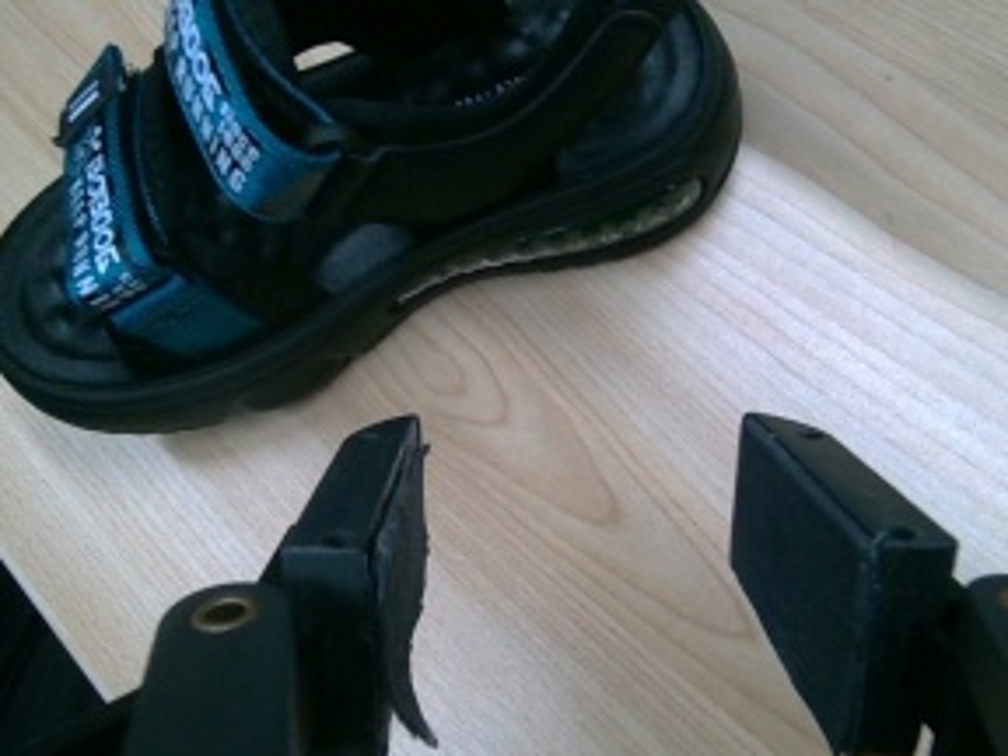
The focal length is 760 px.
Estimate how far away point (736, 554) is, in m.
0.11
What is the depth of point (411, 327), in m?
0.20
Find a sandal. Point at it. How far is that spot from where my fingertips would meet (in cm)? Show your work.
Where the fingertips would meet: pixel (576, 464), depth ≈ 11.2 cm
Sandal: pixel (285, 197), depth ≈ 13.2 cm
Forward = object depth − fingertip depth = 13.2 − 11.2 = 2.0 cm
Right of the fingertips ≈ -4.9 cm
Down from the fingertips ≈ -4.5 cm
Distance = √(forward² + right² + down²) = √(2.0² + (-4.9)² + (-4.5)²) = 6.9 cm
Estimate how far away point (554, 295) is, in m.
0.20
